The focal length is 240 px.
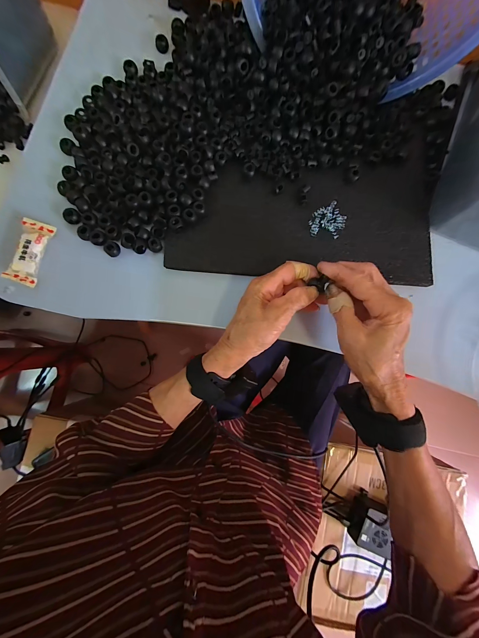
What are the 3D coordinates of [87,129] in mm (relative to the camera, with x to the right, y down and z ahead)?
(-186, -232, 296)

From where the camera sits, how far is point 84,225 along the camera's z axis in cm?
28.9

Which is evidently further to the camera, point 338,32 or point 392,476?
point 338,32

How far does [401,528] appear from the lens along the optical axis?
0.776 ft

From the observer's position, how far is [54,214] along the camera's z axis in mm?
289

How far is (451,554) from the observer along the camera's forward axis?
0.683ft

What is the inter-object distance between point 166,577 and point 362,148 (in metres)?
0.486

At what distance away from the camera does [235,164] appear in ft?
1.017

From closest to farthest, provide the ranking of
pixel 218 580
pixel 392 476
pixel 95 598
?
pixel 95 598 → pixel 218 580 → pixel 392 476

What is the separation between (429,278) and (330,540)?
53.6 cm

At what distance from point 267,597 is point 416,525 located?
147mm

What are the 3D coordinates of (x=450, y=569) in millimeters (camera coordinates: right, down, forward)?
(177, 210, 207)

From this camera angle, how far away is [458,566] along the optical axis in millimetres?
205

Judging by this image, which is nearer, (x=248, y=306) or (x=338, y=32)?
(x=248, y=306)

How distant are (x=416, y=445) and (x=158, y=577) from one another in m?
0.234

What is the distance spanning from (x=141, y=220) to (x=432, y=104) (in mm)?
434

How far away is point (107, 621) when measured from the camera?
0.144m

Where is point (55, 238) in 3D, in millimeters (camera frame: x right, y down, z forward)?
(-218, -95, 286)

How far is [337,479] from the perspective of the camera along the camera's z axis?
510 millimetres

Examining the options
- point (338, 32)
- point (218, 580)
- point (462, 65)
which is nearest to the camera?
point (218, 580)

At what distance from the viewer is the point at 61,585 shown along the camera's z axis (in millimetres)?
153

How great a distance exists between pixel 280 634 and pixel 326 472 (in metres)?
0.381

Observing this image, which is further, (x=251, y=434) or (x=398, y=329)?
(x=251, y=434)
